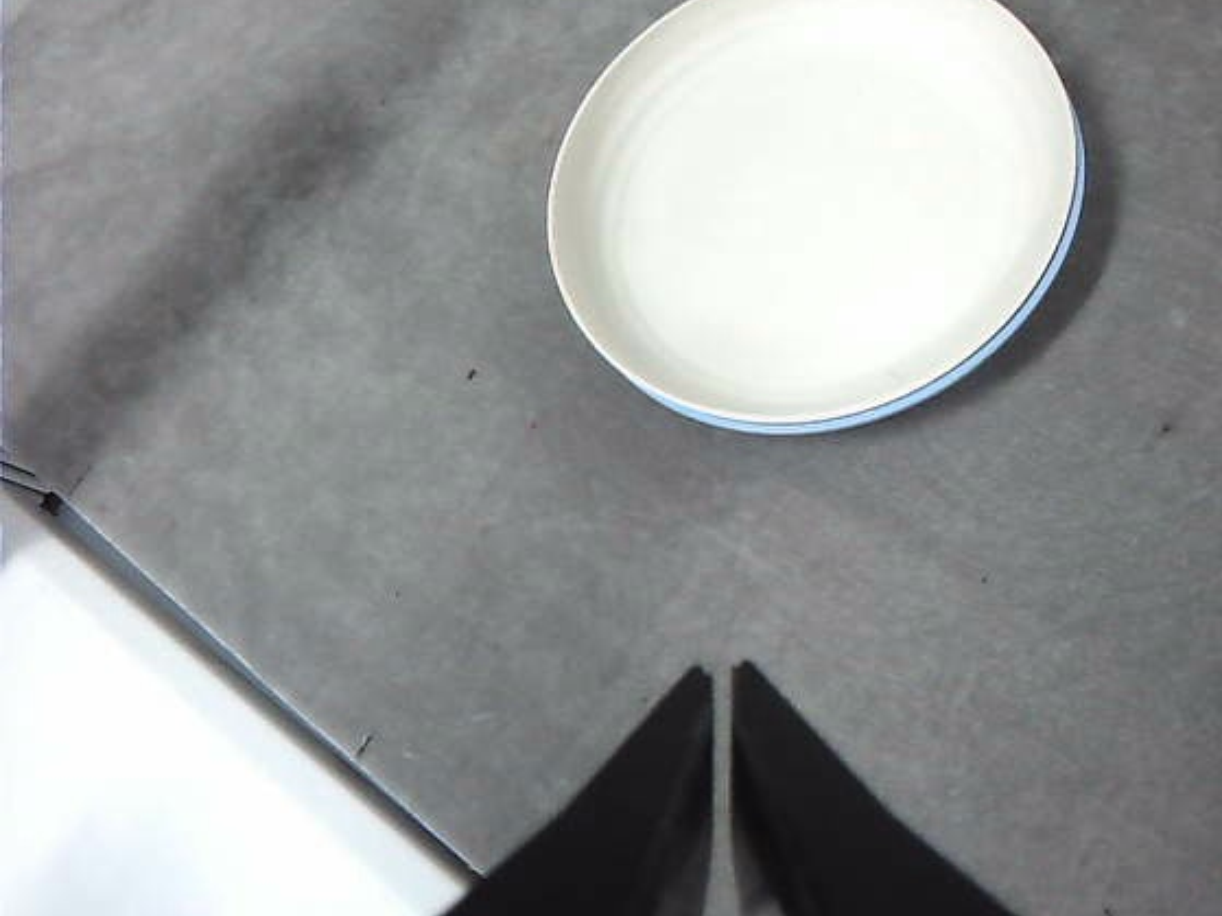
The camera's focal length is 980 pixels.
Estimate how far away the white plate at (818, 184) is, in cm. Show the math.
Physical size ≈ 20.1 cm
Opposite edges: (572, 315), (1055, 74)
Size in the image = √((1055 − 572)² + (315 − 74)²) = 540 px
Depth = focal length × physical size ÷ size in the image = 980 × 20.1 ÷ 540 = 36.5 cm
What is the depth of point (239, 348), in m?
0.479
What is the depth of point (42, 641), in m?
0.450
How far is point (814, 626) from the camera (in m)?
0.345
